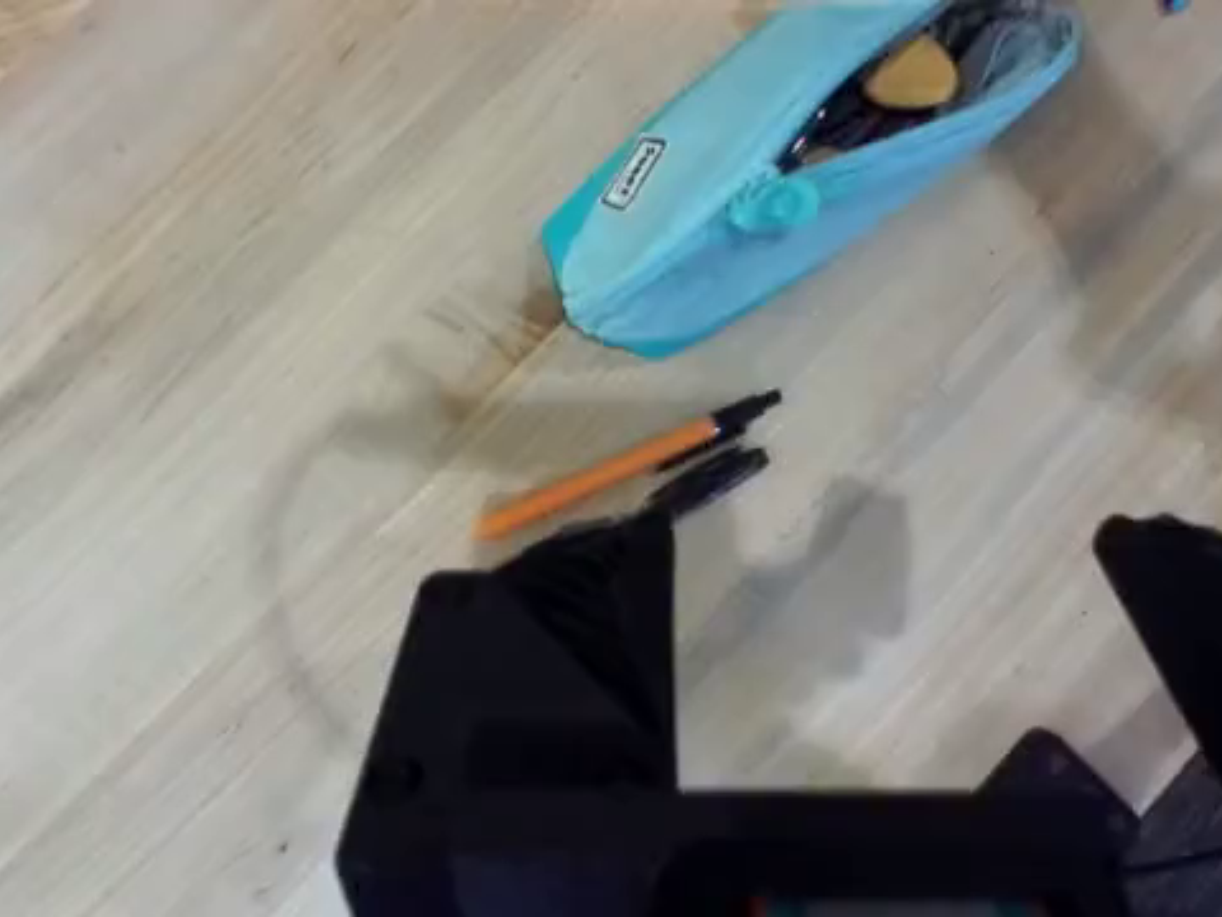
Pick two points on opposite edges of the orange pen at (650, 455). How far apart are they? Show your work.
Actual span ≈ 14.7 cm
Endpoints: (474, 532), (780, 400)
Span in the image = √((780 − 474)² + (532 − 400)²) = 333 px
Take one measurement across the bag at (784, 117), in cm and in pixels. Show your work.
Actual span ≈ 8.8 cm
Endpoints: (735, 49), (867, 231)
Span in the image = √((867 − 735)² + (231 − 49)²) = 225 px
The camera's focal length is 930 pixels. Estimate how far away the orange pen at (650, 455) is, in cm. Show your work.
Depth = focal length × actual span / span in the image = 930 × 14.7 / 333 = 41.1 cm
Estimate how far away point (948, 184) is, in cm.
43.6
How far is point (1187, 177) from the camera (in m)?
0.454
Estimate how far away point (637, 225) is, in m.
0.350
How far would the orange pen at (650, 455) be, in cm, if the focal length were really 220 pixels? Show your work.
Depth = focal length × actual span / span in the image = 220 × 14.7 / 333 = 9.7 cm
